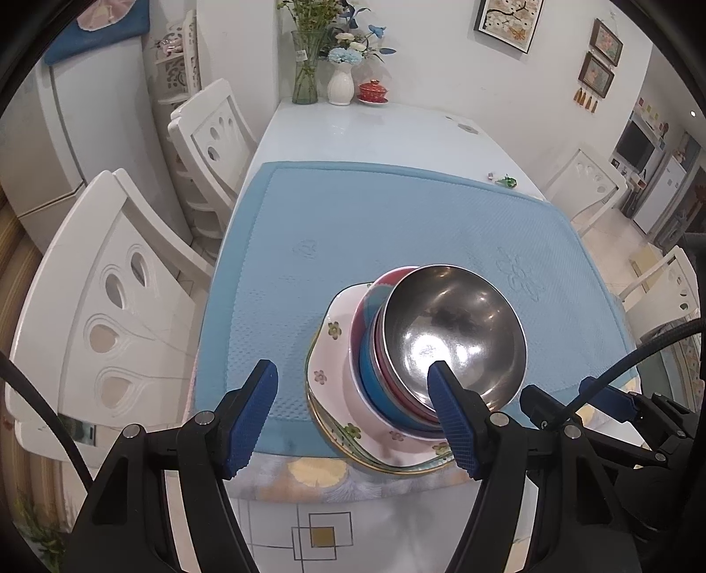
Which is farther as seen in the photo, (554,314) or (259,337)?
(554,314)

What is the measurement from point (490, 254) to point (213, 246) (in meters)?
1.25

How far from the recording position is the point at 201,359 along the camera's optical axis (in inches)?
10.23

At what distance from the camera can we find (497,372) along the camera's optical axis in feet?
0.59

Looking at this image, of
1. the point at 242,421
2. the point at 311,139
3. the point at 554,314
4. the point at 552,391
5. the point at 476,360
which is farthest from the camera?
the point at 311,139

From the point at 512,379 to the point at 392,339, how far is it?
0.10 metres

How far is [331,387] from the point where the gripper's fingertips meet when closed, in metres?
0.10

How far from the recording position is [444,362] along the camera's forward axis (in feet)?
0.36

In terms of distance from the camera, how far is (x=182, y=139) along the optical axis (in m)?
0.35

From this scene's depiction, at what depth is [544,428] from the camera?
103 millimetres

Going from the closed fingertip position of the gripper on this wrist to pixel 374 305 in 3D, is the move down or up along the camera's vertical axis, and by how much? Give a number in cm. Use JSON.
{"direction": "up", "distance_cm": 2.7}

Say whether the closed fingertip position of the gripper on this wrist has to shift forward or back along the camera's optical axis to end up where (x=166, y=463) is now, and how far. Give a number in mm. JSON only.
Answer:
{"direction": "back", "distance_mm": 71}

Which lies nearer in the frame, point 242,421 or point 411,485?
point 242,421

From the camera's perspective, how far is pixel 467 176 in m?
0.56

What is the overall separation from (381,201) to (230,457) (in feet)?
1.43

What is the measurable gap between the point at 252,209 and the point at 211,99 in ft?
1.15

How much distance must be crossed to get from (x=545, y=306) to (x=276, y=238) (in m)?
0.43

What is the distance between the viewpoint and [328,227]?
0.39m

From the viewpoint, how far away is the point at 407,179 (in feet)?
1.61

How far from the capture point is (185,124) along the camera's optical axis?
35.1 cm

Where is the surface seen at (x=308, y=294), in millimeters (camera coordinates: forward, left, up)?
(322, 49, -1)

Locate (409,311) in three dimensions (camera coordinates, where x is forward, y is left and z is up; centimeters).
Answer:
(19.0, -4.3, -1.2)

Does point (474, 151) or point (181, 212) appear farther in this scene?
point (181, 212)

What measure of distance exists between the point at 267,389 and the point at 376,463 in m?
0.14

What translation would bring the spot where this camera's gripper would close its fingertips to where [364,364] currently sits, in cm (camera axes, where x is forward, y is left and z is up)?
(5.1, -1.0, -1.4)

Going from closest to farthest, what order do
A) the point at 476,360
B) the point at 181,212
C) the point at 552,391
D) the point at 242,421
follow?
the point at 242,421 → the point at 476,360 → the point at 552,391 → the point at 181,212

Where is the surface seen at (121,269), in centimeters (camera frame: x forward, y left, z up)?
(25.6, 29.2, 3.2)
